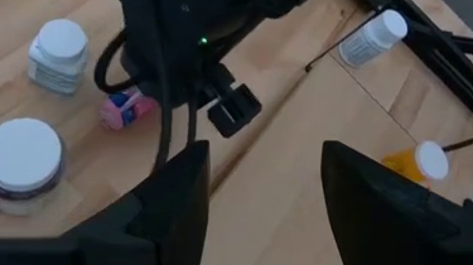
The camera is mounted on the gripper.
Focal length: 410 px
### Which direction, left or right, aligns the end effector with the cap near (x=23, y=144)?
left

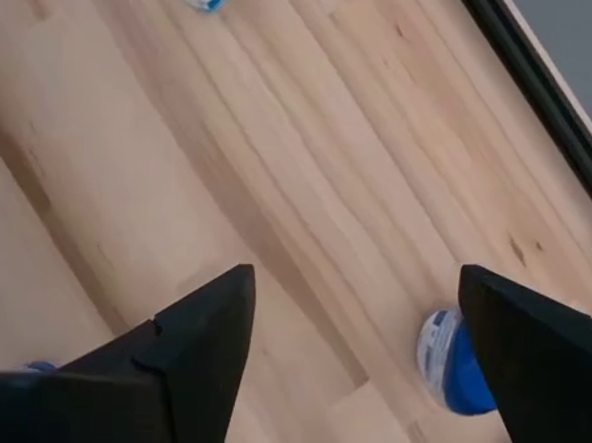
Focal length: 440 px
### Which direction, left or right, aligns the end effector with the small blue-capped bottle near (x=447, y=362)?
right

